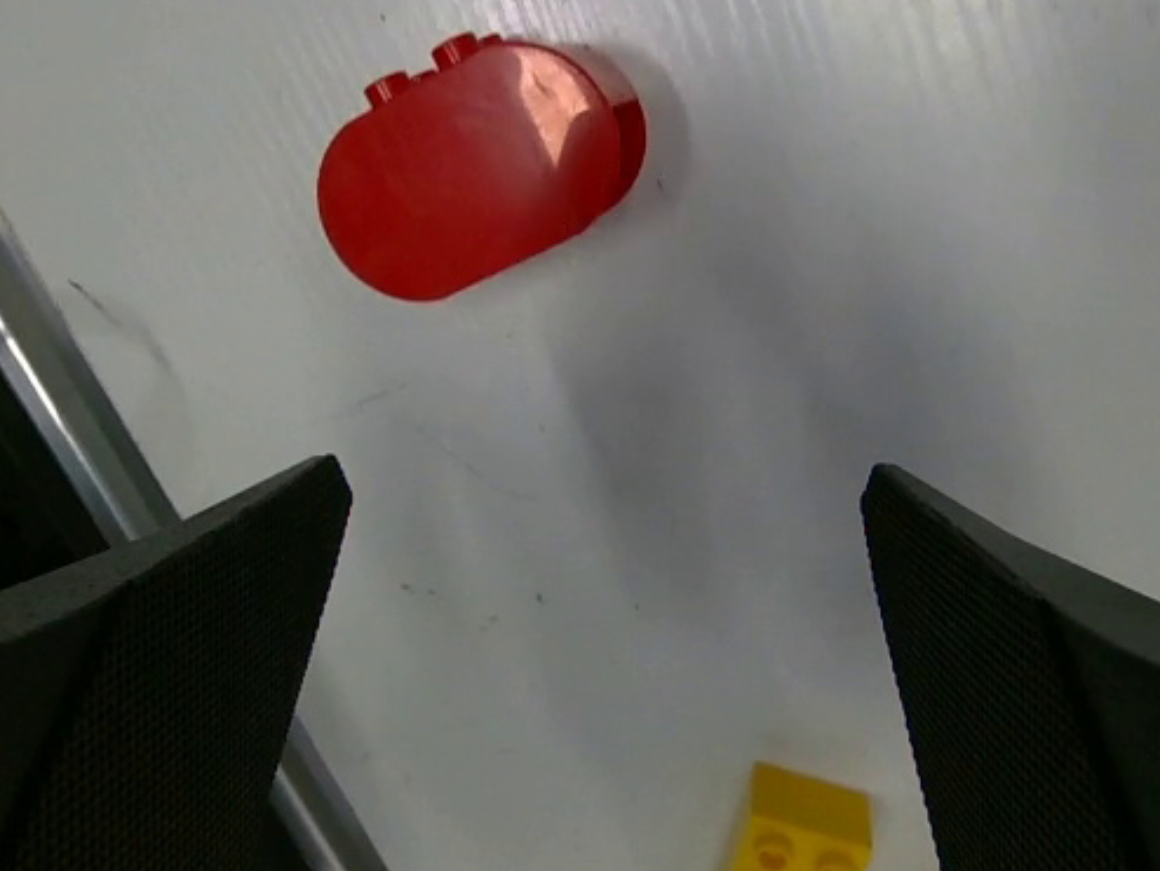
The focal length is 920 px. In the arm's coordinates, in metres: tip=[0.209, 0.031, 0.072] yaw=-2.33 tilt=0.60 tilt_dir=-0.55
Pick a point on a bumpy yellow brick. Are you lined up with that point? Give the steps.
Bumpy yellow brick: at (804, 848)
Going straight down, the gripper lands at: (653, 365)
Offset right in the image: about 0.041 m
Offset up in the image: about -0.121 m
Image right, in the arm's axes = (cos(yaw), sin(yaw)) = (cos(-2.33), sin(-2.33)) = (-0.688, -0.725)
Image up, in the arm's axes = (-sin(yaw), cos(yaw)) = (0.725, -0.688)
Move = offset right * image right + offset up * image up = 0.041 * (-0.688, -0.725) + (-0.121) * (0.725, -0.688) = (-0.116, 0.054) m
New position = tip + move = (0.209, 0.031) + (-0.116, 0.054) = (0.093, 0.085) m
Length of the move = sqrt((-0.116)^2 + 0.054^2) = 0.128 m
Lined up (within 0.02 m)? 0.128 >= 0.02, so no
